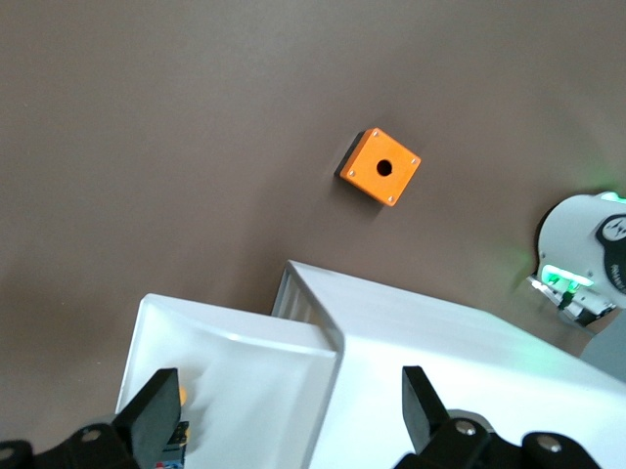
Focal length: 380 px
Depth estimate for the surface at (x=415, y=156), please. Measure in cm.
approximately 48.8 cm
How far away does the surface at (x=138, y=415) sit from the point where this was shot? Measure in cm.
approximately 11.5 cm
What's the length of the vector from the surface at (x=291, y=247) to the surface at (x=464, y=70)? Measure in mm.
approximately 356 mm
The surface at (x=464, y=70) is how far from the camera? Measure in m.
approximately 0.542 m
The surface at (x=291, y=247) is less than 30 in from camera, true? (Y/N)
Y
